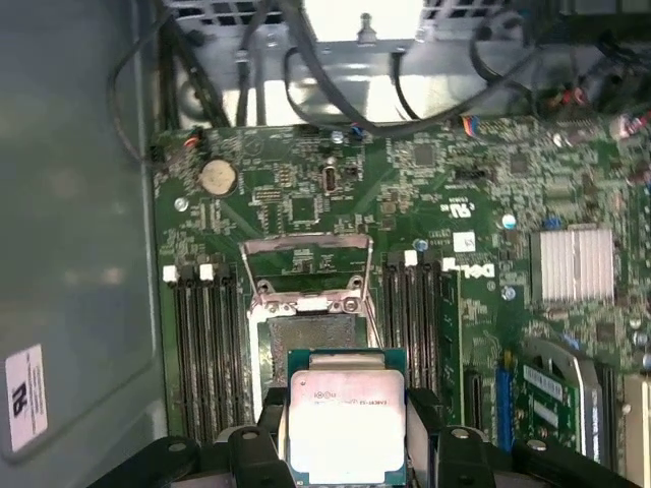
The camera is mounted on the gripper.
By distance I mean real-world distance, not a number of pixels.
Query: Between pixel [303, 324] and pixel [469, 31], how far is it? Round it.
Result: 21 centimeters
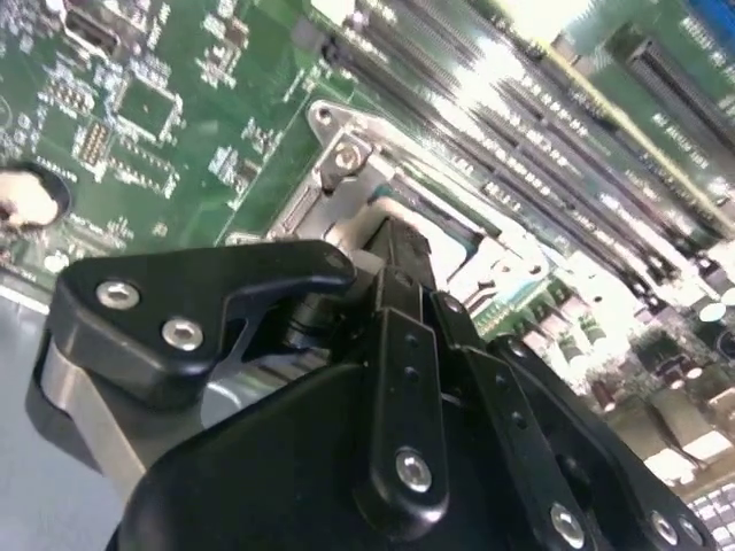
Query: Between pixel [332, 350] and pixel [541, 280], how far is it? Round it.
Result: 10 centimeters
